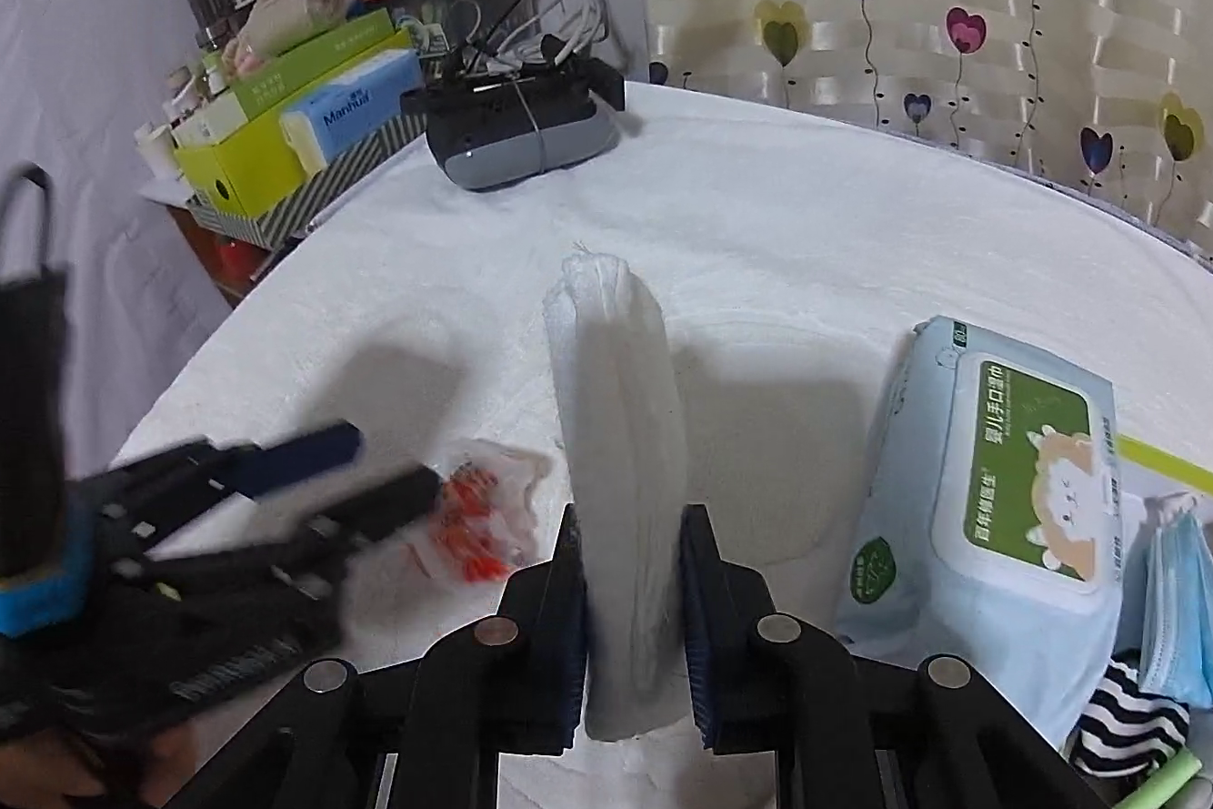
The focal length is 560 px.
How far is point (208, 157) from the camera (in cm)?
39.2
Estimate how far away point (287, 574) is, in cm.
11.8
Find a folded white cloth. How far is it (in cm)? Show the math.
Pixel: (619, 428)
Endpoints: (574, 498), (687, 486)
Apparent span = √((687 − 574)² + (498 − 486)²) = 114 px
Physical span ≈ 2.2 cm
Depth = focal length × physical span ÷ apparent span = 560 × 2.2 ÷ 114 = 10.8 cm
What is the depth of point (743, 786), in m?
0.149
